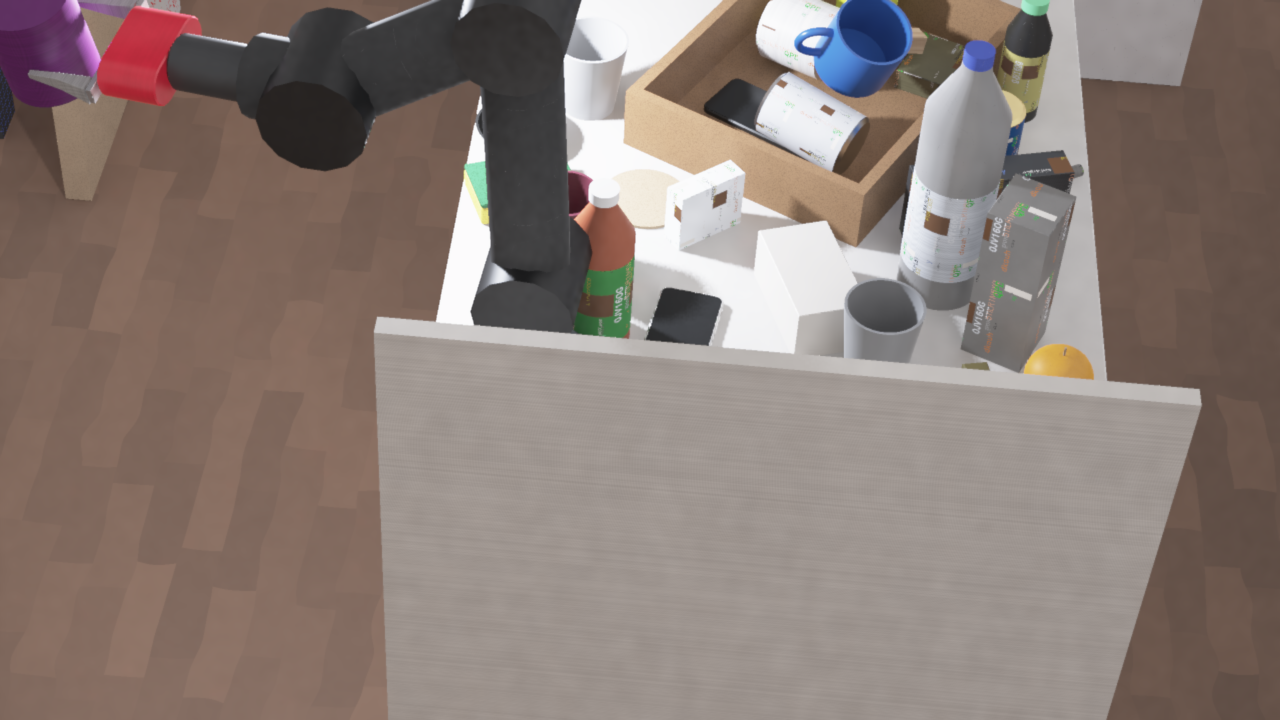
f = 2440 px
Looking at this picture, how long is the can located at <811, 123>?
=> about 0.12m
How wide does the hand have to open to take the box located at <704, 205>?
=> about 0.09m
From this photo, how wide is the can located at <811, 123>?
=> about 0.07m
